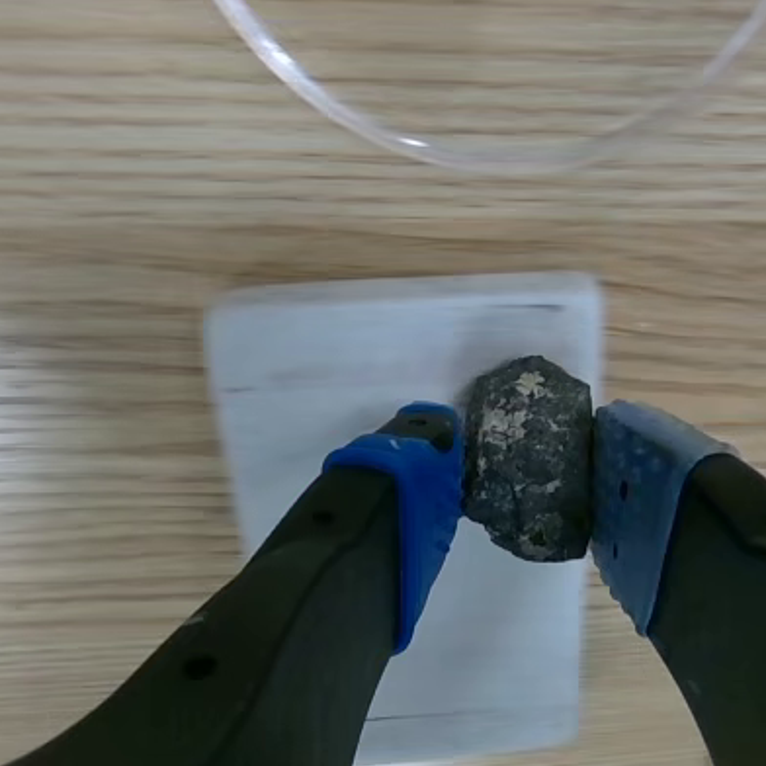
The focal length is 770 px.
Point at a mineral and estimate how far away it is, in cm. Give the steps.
Location: (530, 456)
Opposite edges: (528, 356), (528, 559)
Size in the image = 559 - 356 = 203 px
True size ≈ 3.5 cm
Distance from the camera = focal length · true size / size in the image = 770 · 3.5 / 203 = 13.3 cm
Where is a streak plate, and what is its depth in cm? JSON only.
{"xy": [340, 380], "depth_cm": 11.7}
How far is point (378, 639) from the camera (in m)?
0.113
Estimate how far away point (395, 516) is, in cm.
11.1
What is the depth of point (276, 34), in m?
0.107
